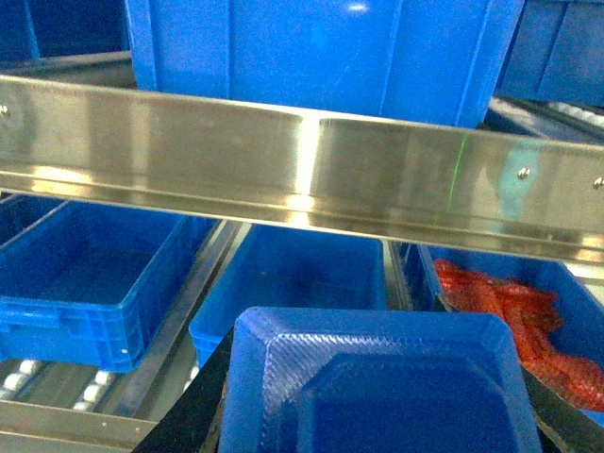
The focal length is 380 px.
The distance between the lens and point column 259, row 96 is 13 in.
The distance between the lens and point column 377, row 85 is 12 in.
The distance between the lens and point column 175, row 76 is 13 in.
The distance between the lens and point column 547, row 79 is 28 in.
